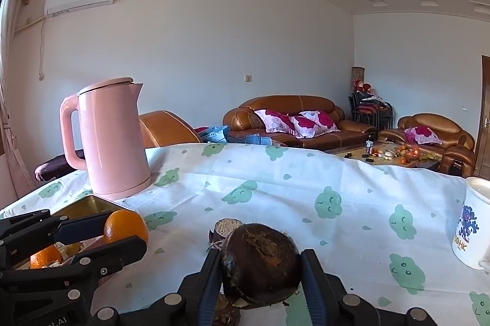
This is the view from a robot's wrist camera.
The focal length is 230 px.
Q1. Which is nearer in depth, the dark brown round fruit near (260, 259) or the pink kettle?
A1. dark brown round fruit

Q2. Looking at the dark brown round fruit near (260, 259), how wide is it, in centimetres? Leave out the unit.
A2. 3.8

